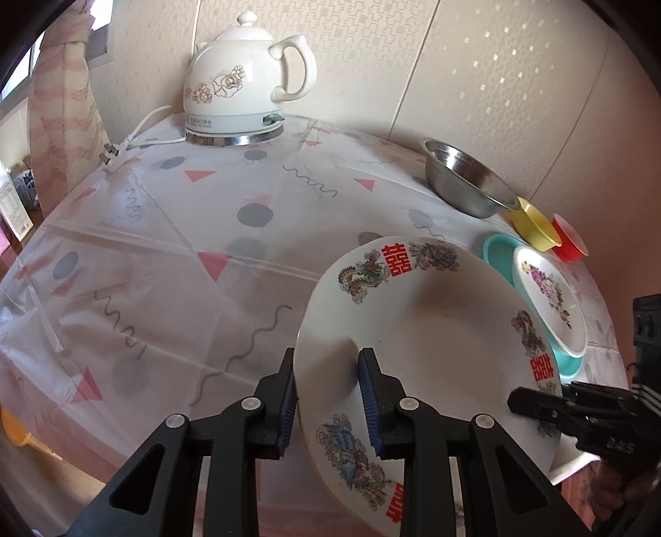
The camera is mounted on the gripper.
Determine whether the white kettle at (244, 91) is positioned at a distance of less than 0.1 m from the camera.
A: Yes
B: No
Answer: B: No
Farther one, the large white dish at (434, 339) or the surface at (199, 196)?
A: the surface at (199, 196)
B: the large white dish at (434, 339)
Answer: A: the surface at (199, 196)
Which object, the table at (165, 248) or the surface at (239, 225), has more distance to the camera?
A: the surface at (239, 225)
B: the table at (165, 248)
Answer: A: the surface at (239, 225)
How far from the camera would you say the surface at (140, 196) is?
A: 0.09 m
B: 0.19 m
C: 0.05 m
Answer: B: 0.19 m
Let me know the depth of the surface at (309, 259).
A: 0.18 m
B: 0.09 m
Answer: A: 0.18 m
